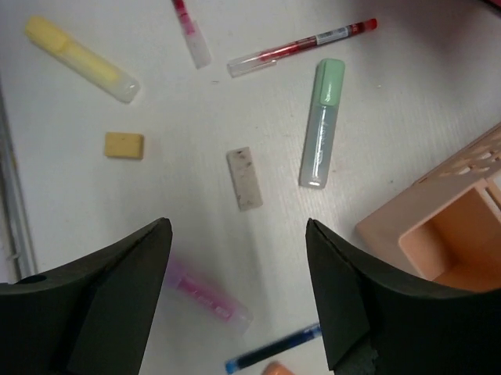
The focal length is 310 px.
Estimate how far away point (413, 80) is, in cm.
28.4
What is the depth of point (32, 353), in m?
0.060
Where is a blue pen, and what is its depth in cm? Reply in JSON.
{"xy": [311, 332], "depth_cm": 27.7}
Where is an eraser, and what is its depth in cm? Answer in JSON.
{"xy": [243, 171], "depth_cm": 27.6}
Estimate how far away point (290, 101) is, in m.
0.286
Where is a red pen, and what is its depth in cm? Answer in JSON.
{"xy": [239, 66], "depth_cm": 28.8}
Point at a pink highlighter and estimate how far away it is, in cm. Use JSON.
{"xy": [180, 277], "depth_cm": 27.3}
